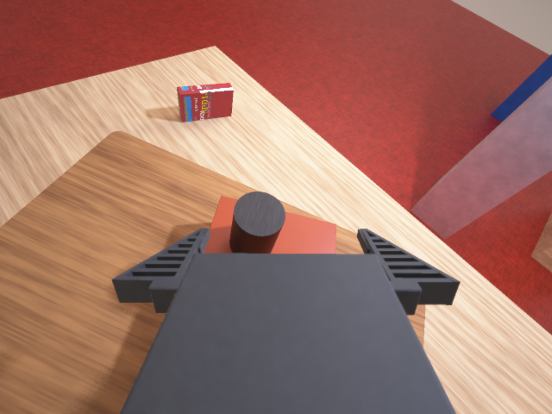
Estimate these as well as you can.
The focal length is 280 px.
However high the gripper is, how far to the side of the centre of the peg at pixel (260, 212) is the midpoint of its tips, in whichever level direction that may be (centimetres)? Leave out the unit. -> 4
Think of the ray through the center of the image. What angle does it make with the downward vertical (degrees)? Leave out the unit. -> 35
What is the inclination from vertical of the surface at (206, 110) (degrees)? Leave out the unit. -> 0
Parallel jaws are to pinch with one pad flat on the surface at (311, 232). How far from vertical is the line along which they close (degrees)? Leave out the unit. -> 0
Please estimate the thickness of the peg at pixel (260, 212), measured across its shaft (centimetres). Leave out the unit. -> 4
